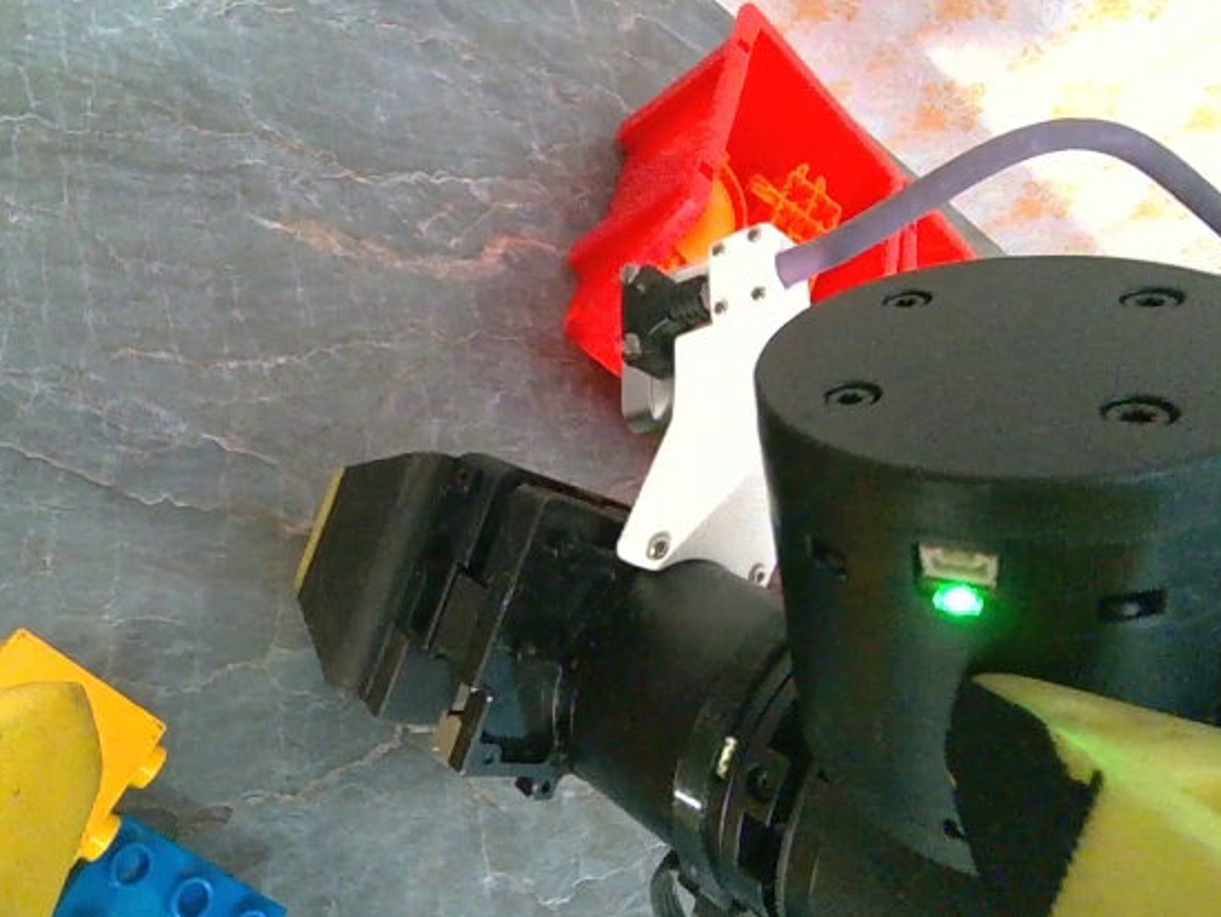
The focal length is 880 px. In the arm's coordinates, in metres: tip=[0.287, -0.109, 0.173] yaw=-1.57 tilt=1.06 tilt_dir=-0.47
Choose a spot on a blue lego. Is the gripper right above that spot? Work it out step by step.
Blue lego: pixel (145, 884)
Where the gripper would land: (140, 766)
Offset right in the image ≈ 0.008 m
Offset up in the image ≈ -0.023 m
Image right, in the arm's axes = (cos(yaw), sin(yaw)) = (cos(-1.57), sin(-1.57)) = (0.001, -1.000)
Image up, in the arm's axes = (-sin(yaw), cos(yaw)) = (1.000, 0.001)
Move = offset right × image right + offset up × image up = 0.008 × (0.001, -1.000) + (-0.023) × (1.000, 0.001) = (-0.023, -0.008) m
New position = tip + move = (0.287, -0.109) + (-0.023, -0.008) = (0.264, -0.117) m
Distance to move = √((-0.023)² + (-0.008)²) = 0.024 m
Lined up (within 0.02 m)? 0.024 ≥ 0.02, so no
